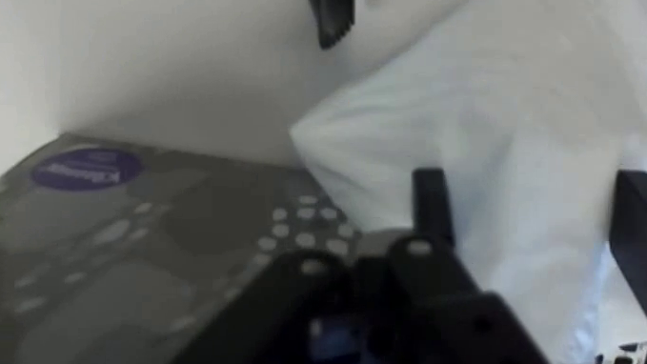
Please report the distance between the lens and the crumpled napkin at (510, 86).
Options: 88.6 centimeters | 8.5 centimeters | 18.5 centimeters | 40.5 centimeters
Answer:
18.5 centimeters
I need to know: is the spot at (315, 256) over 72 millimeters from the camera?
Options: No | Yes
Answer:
Yes
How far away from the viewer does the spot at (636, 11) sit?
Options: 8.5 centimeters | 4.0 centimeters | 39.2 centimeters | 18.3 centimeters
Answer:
18.3 centimeters
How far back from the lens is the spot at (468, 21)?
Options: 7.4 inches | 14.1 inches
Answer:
7.4 inches
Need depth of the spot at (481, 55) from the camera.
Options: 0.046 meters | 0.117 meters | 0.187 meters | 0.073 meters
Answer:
0.187 meters
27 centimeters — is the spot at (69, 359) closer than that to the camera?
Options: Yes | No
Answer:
Yes
